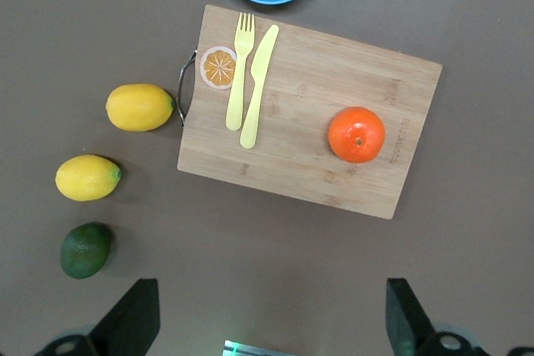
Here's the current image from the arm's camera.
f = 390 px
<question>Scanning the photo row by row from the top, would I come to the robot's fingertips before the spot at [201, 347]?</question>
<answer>Yes</answer>
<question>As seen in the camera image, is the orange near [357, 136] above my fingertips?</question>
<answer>Yes</answer>
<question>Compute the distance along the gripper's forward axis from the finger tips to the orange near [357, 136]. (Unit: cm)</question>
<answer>Roughly 33.3cm</answer>
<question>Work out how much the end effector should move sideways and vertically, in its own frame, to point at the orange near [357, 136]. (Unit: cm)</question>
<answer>8.5cm right, then 3.9cm up</answer>
